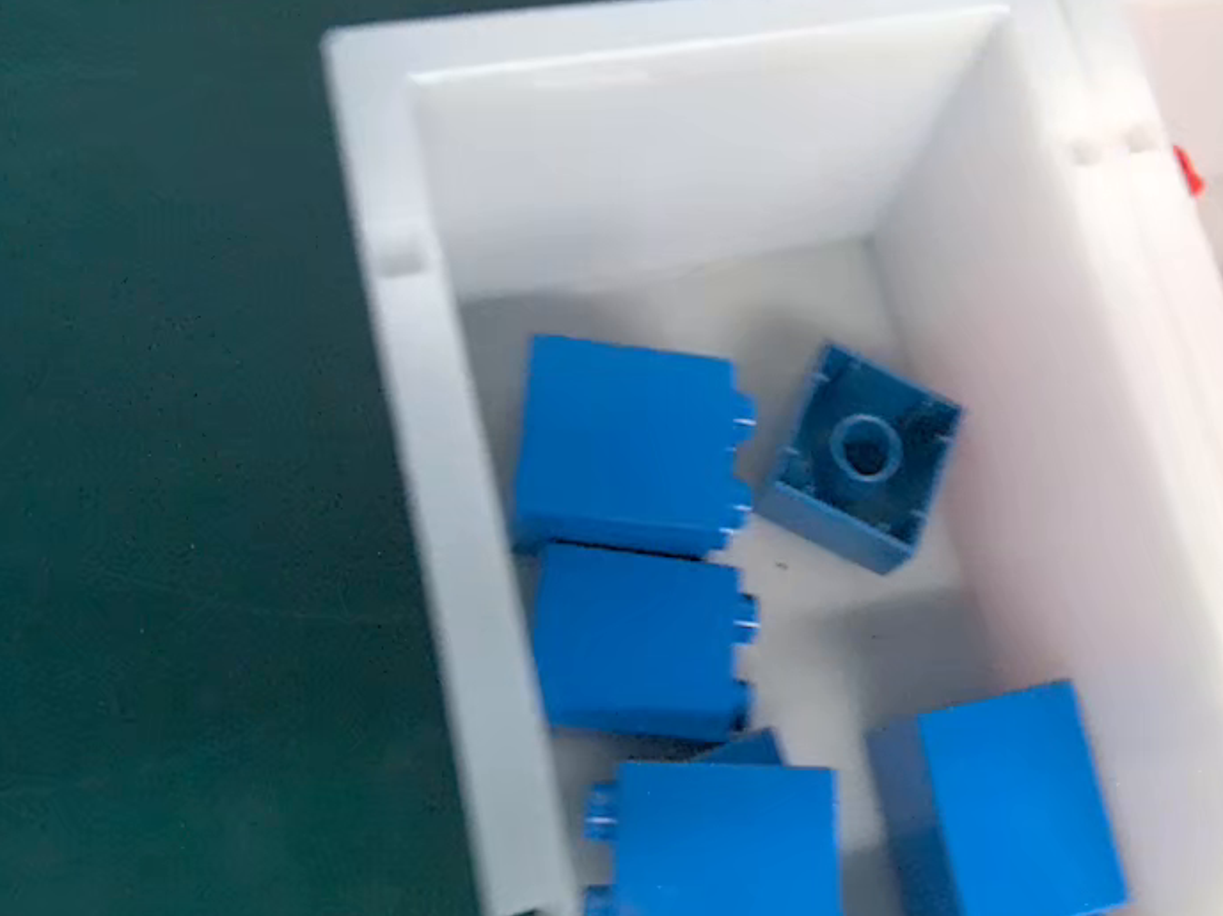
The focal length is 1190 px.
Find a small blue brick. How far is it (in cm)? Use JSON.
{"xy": [861, 458], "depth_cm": 24.8}
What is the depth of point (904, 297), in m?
0.26
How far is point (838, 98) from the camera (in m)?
0.22
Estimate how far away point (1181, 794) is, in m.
0.20
